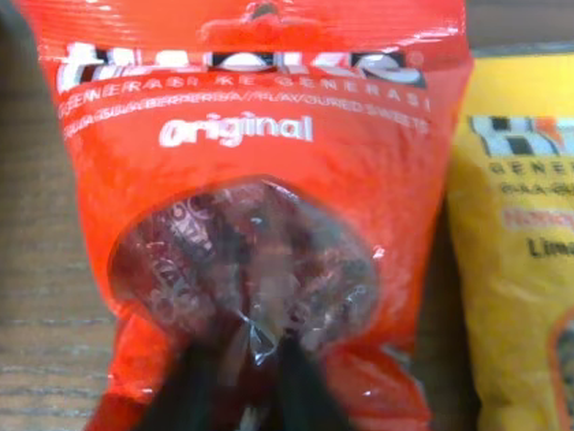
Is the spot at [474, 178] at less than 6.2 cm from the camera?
no
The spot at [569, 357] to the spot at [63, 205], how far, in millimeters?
about 145 mm
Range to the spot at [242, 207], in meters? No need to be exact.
about 0.10 m
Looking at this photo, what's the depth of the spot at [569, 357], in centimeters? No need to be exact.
about 11 cm
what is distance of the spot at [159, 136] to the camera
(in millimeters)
about 100 mm
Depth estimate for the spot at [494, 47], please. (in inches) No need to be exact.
about 6 in
